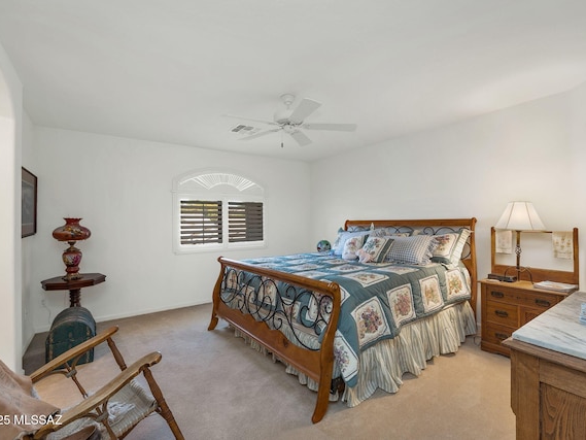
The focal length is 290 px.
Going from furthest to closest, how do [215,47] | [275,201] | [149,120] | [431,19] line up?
[275,201], [149,120], [215,47], [431,19]

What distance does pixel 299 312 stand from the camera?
8.23 ft

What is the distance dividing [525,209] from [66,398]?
4485 mm

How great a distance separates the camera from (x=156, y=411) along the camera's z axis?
1626mm

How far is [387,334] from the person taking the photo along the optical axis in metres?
2.38

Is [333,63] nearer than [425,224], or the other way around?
[333,63]

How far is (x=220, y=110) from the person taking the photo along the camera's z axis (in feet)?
10.9

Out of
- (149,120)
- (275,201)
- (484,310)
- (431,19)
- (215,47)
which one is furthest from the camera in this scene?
(275,201)

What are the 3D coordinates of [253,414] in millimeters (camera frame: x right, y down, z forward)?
(-283, 1418, 2133)

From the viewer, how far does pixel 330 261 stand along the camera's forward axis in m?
3.73

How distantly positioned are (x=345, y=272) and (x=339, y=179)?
292cm

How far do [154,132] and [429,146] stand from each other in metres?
3.83

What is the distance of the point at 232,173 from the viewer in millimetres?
5282

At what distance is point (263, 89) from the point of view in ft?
9.05

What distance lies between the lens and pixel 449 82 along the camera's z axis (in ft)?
8.63

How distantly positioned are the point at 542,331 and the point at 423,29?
1.87m

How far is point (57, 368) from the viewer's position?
174 centimetres

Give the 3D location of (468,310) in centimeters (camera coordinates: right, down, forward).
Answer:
(206, 106, 336)

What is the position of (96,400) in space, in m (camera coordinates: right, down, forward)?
(-0.86, 0.79, 1.31)

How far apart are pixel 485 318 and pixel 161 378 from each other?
325cm

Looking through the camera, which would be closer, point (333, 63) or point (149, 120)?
point (333, 63)

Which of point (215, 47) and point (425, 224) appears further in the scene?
point (425, 224)

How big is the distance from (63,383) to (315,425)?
2.28 m
